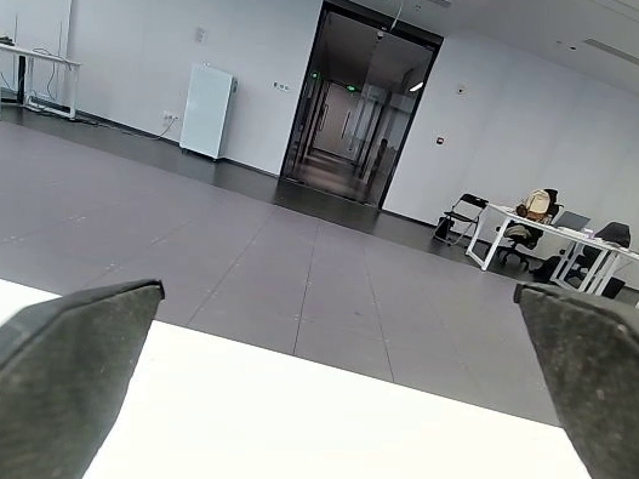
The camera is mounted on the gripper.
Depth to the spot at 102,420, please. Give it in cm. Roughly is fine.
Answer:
About 8 cm
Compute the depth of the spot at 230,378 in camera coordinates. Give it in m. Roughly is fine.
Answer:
About 0.35 m
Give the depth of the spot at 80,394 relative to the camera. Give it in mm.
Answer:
About 69 mm
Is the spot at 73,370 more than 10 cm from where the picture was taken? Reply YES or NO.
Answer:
NO
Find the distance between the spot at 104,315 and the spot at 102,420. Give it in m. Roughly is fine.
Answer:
About 0.02 m
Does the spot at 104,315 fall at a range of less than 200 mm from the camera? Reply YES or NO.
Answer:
YES
